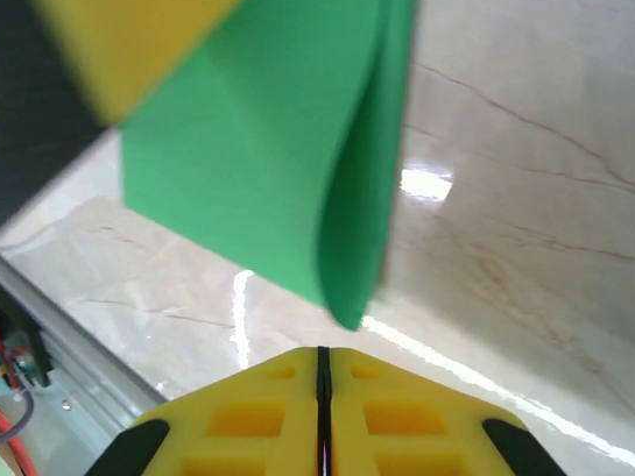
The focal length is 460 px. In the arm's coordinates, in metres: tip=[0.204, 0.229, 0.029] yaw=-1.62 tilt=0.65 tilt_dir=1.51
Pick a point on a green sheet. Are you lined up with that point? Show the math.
Green sheet: pixel (261, 149)
Where the gripper would land, going straight down: (385, 307)
Gap right in the picture ≈ -0.037 m
Gap up in the picture ≈ 0.033 m
Picture right, in the arm's axes = (cos(yaw), sin(yaw)) = (cos(-1.62), sin(-1.62)) = (-0.049, -0.999)
Picture up, in the arm's axes = (-sin(yaw), cos(yaw)) = (0.999, -0.049)
Move = gap right × picture right + gap up × picture up = -0.037 × (-0.049, -0.999) + 0.033 × (0.999, -0.049) = (0.035, 0.035) m
New position = tip + move = (0.204, 0.229) + (0.035, 0.035) = (0.239, 0.264) m
Distance to move = √(0.035² + 0.035²) = 0.049 m
Lined up (within 0.02 m)? 0.049 ≥ 0.02, so no
